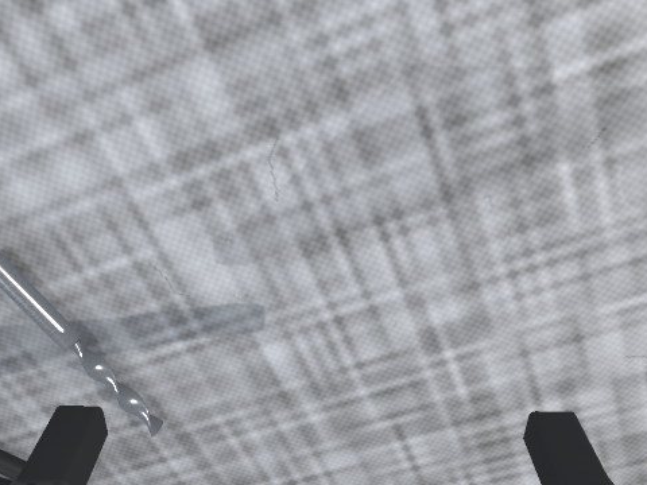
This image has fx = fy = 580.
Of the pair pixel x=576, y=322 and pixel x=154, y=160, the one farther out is pixel x=576, y=322.
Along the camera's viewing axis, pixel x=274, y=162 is 0.131m out.
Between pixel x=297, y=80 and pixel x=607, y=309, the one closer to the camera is pixel x=297, y=80.
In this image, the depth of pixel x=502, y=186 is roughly 0.134m.
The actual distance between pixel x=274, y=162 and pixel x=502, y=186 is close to 0.053m.
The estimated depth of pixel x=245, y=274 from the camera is 0.146m.
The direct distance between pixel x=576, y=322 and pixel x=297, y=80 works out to 0.097m.
